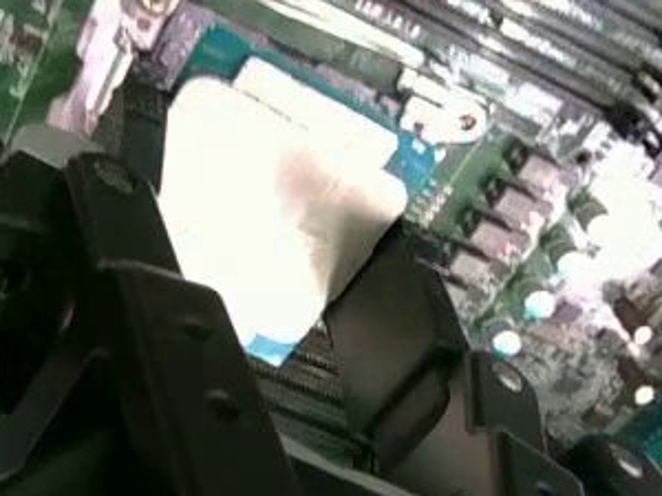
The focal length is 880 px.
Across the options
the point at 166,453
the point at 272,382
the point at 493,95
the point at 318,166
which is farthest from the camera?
the point at 272,382

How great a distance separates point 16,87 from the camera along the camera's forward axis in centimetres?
20.7

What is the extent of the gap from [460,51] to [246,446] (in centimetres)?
15.7

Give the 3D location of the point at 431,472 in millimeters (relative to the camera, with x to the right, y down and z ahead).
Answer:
(12, 28, 111)

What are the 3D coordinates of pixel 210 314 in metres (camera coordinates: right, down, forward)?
(-0.012, 0.007, 0.089)

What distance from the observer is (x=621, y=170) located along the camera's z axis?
0.236 metres

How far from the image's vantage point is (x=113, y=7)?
190 millimetres

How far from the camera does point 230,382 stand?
0.081m

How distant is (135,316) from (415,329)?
0.062 m

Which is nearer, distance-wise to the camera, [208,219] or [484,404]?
[484,404]

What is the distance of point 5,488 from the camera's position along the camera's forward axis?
67 millimetres

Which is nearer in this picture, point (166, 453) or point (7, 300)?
point (166, 453)

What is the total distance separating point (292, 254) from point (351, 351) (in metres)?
0.020

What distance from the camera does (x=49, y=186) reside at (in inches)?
4.27

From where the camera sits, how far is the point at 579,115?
0.226 m

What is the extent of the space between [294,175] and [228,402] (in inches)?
2.80

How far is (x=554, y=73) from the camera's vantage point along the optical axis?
0.713 feet

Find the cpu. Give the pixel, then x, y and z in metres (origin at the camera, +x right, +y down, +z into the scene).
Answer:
[268, 197], at (-0.011, -0.008, 0.146)
